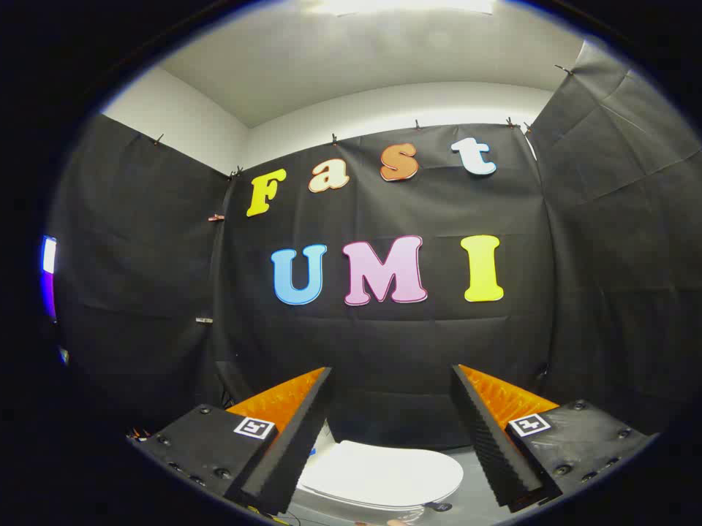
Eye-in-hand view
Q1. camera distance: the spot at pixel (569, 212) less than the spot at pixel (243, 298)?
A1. yes

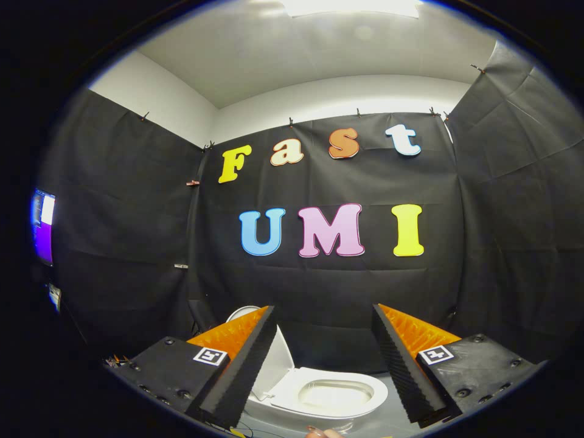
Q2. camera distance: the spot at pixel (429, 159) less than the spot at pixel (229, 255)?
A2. yes

